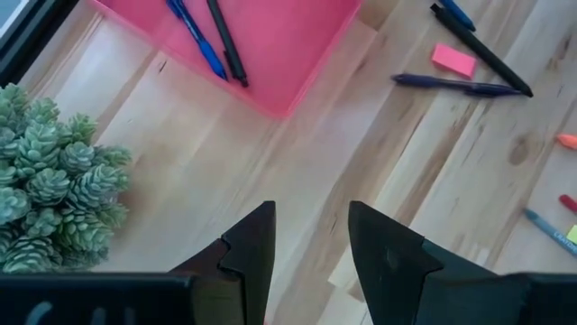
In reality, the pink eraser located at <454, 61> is 24mm wide.
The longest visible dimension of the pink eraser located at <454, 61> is 49mm.
